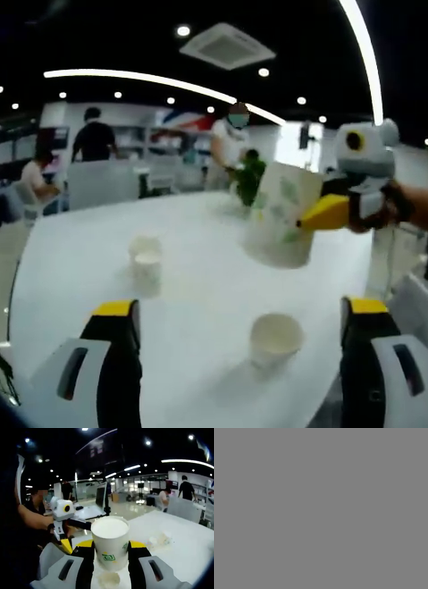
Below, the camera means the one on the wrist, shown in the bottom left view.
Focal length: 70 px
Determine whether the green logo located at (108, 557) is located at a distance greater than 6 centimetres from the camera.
Yep
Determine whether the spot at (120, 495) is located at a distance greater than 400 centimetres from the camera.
Yep
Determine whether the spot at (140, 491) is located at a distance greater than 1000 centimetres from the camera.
Nope
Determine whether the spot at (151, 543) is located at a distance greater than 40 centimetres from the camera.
Nope
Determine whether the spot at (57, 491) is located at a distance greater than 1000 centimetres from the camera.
Nope
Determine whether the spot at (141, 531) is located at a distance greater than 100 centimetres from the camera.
Nope
